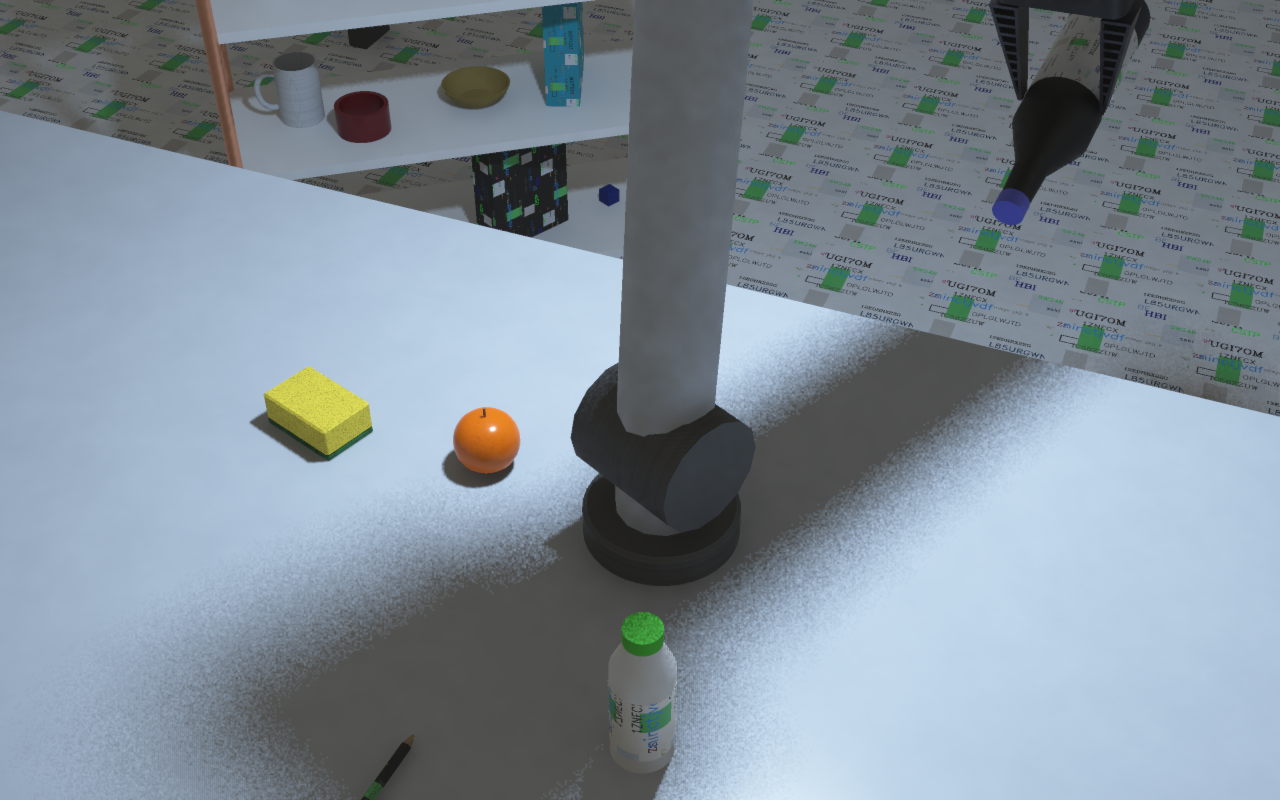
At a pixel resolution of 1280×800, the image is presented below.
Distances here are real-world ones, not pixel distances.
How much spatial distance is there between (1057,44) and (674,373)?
59.3 centimetres

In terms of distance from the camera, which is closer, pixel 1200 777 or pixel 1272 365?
pixel 1200 777

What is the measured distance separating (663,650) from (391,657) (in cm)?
26.3

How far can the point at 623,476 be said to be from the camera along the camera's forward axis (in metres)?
1.212

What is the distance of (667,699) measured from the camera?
107.4 centimetres

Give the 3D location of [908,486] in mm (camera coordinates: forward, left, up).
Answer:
(1357, -244, -79)

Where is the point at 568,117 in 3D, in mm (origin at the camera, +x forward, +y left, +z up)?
(2567, 123, 487)

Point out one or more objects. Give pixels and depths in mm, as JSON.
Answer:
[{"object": "sponge", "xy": [318, 413], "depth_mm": 1377}]

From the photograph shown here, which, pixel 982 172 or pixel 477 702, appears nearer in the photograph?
pixel 477 702

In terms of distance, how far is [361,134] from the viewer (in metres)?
2.490

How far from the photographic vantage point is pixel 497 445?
133.4cm

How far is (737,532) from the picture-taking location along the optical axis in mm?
1282

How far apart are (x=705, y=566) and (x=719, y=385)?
0.855ft

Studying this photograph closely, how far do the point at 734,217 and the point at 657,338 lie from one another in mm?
1719

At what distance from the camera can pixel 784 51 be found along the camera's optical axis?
3.326 m

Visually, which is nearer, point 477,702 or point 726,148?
point 726,148

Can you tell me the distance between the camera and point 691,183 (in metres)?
1.048

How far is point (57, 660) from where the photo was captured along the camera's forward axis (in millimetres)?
1201
